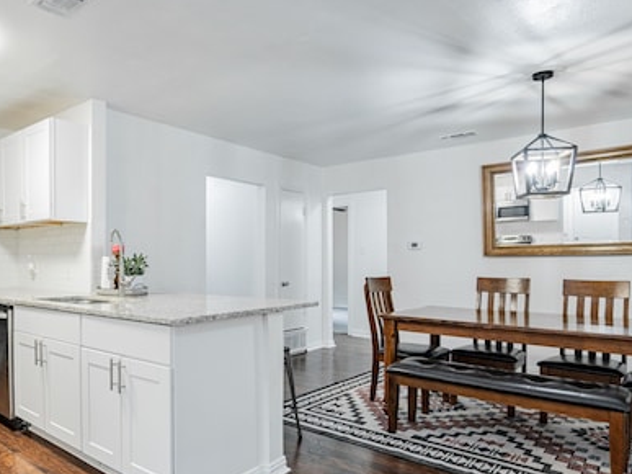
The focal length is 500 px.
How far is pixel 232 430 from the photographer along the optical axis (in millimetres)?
2380

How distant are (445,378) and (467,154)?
3.14 meters

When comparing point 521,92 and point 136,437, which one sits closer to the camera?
point 136,437

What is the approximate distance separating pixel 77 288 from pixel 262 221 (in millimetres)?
2305

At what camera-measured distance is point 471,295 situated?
550 centimetres

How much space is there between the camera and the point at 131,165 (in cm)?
411

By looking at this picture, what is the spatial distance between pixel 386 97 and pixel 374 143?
1.47m

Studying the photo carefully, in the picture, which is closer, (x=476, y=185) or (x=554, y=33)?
(x=554, y=33)

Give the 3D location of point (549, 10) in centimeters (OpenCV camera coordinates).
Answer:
(111, -109, 270)

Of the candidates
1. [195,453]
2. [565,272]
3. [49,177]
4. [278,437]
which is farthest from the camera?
[565,272]

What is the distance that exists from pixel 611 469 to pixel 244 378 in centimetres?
182

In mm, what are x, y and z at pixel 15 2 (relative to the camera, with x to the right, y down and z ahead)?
(-1423, -1110, 2251)

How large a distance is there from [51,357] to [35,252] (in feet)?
6.27

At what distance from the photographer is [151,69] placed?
3164 millimetres

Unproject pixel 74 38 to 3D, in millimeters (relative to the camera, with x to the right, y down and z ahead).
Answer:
(-1336, -1094, 2659)

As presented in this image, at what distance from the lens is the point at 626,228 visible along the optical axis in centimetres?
484

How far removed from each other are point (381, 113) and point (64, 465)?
3465 mm

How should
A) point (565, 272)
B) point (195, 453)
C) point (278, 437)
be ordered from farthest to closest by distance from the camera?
point (565, 272) > point (278, 437) > point (195, 453)

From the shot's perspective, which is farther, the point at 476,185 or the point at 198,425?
the point at 476,185

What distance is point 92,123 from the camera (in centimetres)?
366

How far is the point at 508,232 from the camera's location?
5.33m

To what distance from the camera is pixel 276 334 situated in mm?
2679

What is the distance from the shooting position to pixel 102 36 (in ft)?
8.75
